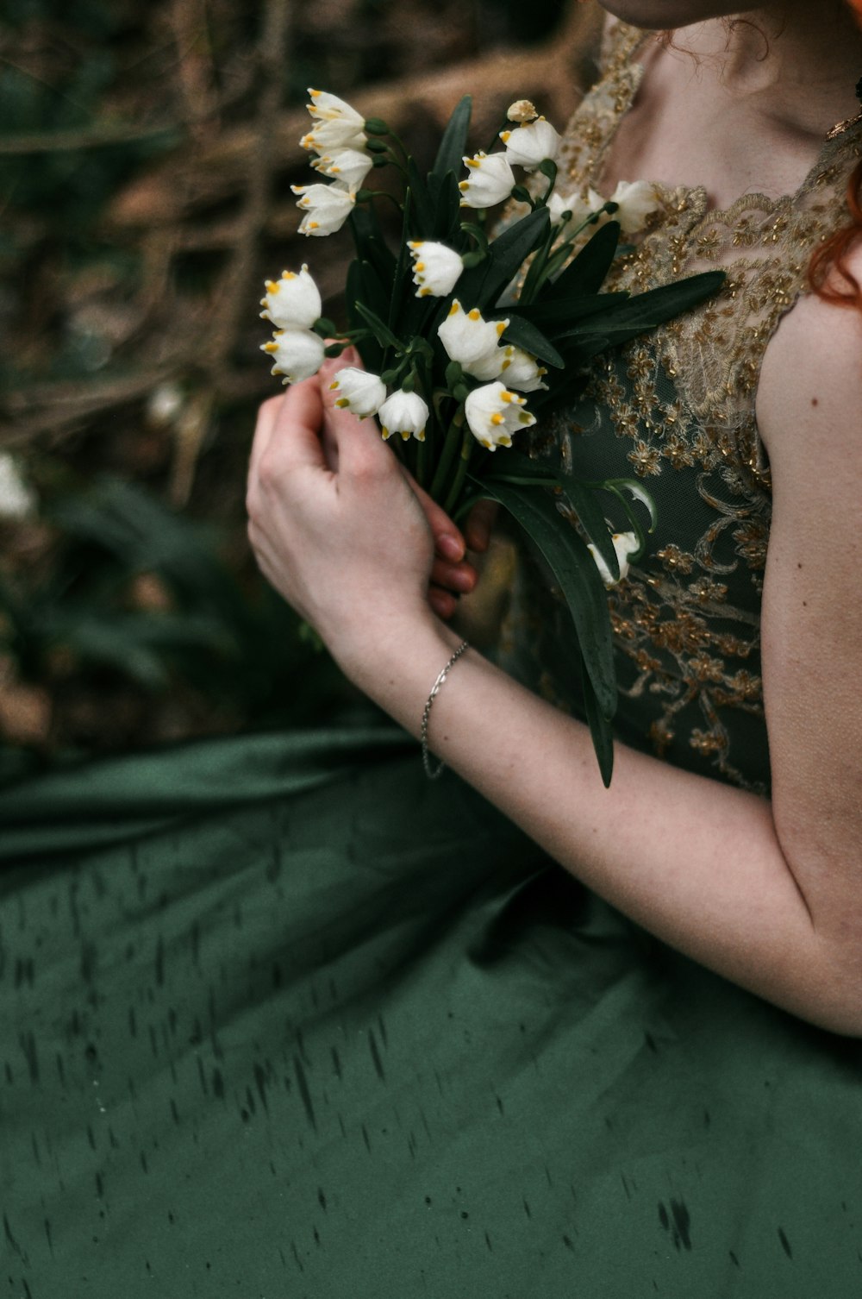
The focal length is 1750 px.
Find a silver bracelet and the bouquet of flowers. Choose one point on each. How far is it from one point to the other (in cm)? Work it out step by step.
Silver bracelet: pixel (428, 713), depth: about 60.7 cm
Bouquet of flowers: pixel (479, 334), depth: about 53.6 cm
Difference across the image: about 12.0 cm
Depth difference = 60.7 - 53.6 = 7.1 cm
Total distance = sqrt(difference across the image^2 + depth difference^2) = sqrt(12.0^2 + 7.1^2) = 13.9 cm
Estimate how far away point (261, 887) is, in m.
0.655
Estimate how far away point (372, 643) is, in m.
0.609
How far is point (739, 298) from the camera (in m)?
0.549
